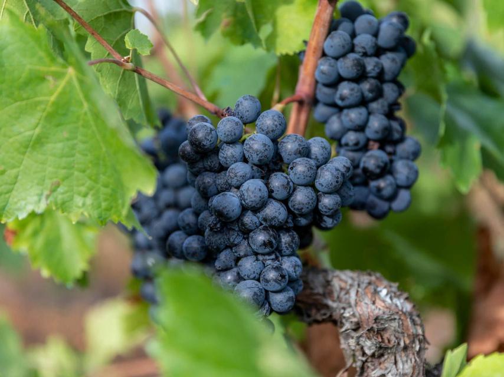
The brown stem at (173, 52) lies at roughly 45.0 cm from the camera.
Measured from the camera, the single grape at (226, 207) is 35.7 cm away.
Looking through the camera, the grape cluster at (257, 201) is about 35.7 cm away.
